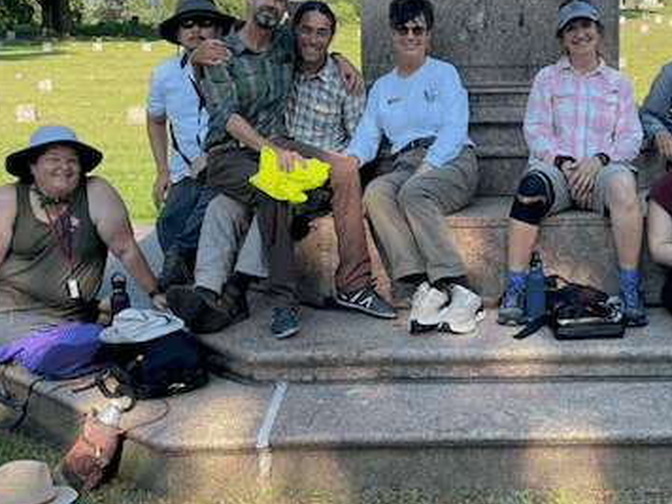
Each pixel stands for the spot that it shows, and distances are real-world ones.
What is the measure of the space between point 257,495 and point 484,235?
1.85 m

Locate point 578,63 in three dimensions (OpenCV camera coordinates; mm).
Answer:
(1258, -980, 5191)

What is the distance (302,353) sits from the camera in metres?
4.61

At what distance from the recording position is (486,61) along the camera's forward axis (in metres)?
5.73

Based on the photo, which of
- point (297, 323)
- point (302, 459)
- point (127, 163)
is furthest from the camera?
point (127, 163)

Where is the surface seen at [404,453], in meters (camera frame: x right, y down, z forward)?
(0.27, 0.78, 4.00)

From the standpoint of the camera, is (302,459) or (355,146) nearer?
(302,459)

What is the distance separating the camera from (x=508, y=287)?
16.1 feet

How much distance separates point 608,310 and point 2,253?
9.33 ft

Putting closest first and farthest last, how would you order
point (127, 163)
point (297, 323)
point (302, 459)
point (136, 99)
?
point (302, 459) < point (297, 323) < point (127, 163) < point (136, 99)

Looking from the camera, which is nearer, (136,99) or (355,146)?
(355,146)

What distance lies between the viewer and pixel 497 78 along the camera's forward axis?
5751 mm

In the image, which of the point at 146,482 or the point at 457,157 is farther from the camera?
the point at 457,157

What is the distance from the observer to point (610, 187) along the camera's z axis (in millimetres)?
4909

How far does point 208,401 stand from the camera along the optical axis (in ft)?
14.7

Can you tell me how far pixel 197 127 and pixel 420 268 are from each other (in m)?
1.61

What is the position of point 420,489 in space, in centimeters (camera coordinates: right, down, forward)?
(33, 93, 402)

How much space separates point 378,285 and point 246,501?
155cm

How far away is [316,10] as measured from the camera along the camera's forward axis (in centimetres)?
537

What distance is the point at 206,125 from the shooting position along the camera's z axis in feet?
18.6

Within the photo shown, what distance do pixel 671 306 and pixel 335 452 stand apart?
1.82m

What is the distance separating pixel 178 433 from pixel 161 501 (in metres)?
0.26

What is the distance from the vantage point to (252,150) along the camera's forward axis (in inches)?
208
